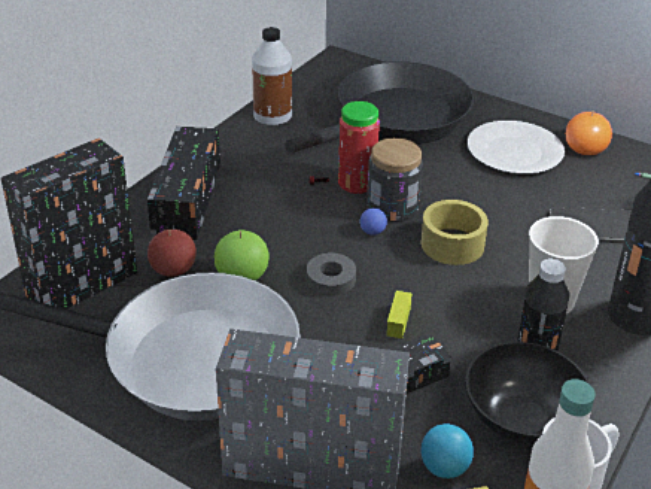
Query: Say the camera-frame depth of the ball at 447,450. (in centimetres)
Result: 107.9
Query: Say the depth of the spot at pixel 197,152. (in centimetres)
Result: 149.3
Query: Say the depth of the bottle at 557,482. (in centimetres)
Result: 94.4
